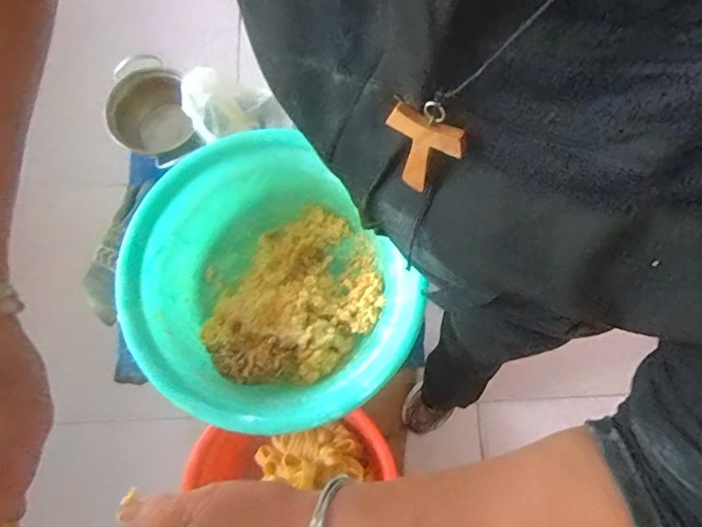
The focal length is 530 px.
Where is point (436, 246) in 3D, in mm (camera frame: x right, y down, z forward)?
(39, -8, 241)

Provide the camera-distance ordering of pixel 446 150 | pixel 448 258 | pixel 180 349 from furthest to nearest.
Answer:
pixel 180 349 → pixel 448 258 → pixel 446 150

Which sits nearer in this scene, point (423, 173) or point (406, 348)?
point (423, 173)

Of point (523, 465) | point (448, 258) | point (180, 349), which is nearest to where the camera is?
point (448, 258)

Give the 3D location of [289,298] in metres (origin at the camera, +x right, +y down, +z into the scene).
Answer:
(-0.099, 0.056, 0.873)

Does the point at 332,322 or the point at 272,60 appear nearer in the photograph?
the point at 272,60

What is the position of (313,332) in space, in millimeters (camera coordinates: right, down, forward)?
(-59, 111, 867)

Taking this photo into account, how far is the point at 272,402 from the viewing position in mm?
789

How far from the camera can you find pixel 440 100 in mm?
185

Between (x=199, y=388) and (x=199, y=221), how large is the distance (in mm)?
255

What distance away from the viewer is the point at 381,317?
0.86 meters

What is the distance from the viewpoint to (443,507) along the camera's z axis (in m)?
0.28

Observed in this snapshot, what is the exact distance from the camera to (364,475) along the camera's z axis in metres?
1.11

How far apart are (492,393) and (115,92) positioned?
3.280ft

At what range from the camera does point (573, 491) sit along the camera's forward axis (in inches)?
10.54

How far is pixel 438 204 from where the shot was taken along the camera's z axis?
0.23 metres

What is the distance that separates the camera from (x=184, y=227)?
83.1cm

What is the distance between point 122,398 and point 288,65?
109.0 cm

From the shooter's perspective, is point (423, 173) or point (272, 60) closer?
point (423, 173)

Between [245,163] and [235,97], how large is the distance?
152mm

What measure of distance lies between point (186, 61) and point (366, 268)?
550mm

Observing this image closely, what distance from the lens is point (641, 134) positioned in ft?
0.49

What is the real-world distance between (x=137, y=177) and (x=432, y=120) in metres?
0.85
